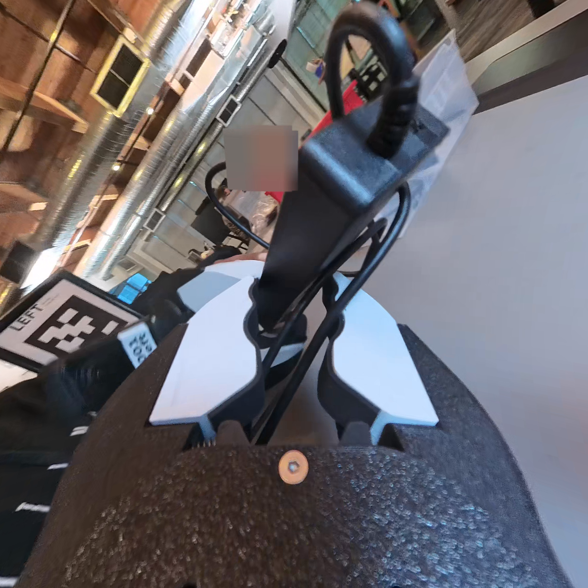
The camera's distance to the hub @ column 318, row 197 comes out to 7.4 centimetres.
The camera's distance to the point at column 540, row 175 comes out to 20.8 centimetres.
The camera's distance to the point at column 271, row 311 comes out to 14.1 centimetres.
